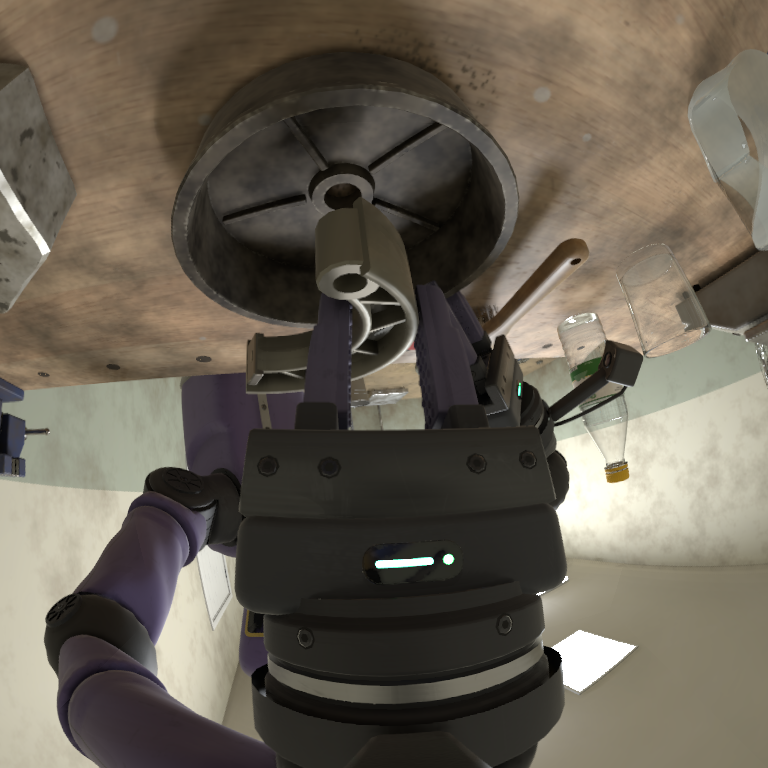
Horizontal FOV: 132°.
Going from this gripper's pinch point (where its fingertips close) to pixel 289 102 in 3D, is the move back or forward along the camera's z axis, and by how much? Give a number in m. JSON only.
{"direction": "back", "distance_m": 0.057}

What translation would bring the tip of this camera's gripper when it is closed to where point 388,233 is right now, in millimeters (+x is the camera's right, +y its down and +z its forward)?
(2, -13, -32)

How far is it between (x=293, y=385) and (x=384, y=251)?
97 millimetres

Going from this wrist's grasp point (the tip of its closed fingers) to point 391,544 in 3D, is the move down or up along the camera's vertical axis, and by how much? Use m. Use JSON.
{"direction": "down", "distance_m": 0.062}

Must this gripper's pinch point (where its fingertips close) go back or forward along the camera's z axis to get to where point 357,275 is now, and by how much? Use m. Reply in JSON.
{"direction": "back", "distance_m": 0.030}

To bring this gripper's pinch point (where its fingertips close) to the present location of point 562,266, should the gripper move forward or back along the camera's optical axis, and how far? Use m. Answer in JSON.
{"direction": "forward", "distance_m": 0.067}

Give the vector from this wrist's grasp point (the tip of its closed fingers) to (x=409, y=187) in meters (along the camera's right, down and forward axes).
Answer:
(0.015, -0.075, 0.035)

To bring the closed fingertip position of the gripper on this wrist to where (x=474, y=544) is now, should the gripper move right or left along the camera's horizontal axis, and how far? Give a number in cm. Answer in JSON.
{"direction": "right", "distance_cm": 1.8}

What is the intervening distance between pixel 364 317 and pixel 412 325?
1.7 centimetres

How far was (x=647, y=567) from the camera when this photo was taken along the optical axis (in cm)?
231.6

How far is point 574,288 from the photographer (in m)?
0.305

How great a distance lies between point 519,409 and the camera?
207 mm

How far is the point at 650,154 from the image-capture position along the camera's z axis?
5.08 inches

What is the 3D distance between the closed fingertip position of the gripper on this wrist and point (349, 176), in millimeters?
72

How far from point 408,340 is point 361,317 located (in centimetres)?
2.0

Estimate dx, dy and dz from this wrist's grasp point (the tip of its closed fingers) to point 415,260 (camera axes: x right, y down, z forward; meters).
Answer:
(0.022, -0.049, 0.083)

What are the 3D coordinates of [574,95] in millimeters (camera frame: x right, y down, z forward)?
(95, -143, 102)

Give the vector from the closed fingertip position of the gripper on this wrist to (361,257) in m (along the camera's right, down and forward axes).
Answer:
(-0.005, 0.000, -0.044)

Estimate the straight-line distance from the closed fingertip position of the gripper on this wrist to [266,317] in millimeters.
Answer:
92

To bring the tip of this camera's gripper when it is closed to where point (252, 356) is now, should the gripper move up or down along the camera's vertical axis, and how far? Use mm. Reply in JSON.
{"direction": "down", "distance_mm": 20}
